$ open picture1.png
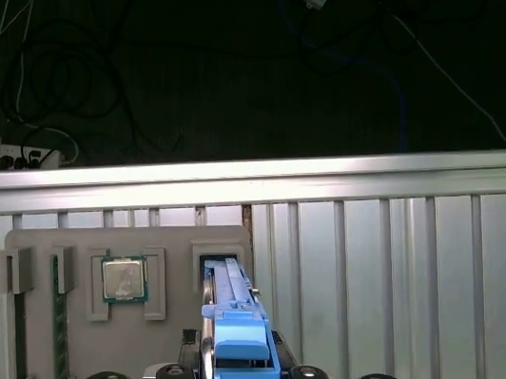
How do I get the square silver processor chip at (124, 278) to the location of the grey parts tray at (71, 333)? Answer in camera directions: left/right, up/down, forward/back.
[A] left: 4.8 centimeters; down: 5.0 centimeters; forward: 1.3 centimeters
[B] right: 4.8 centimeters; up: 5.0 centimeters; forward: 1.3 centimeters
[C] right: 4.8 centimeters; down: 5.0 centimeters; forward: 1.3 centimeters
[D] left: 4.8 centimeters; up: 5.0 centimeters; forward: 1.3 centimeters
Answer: [A]
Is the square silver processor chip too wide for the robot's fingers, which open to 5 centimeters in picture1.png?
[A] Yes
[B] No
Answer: [B]
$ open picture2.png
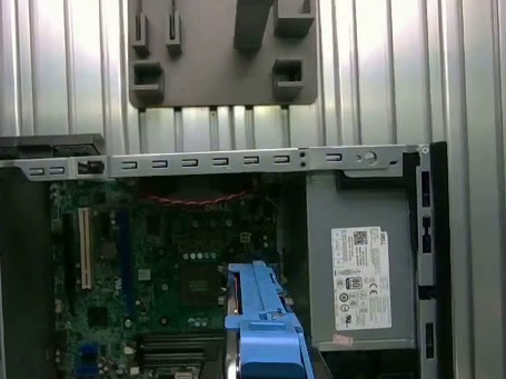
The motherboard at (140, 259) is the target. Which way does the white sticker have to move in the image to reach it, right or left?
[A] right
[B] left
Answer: [B]
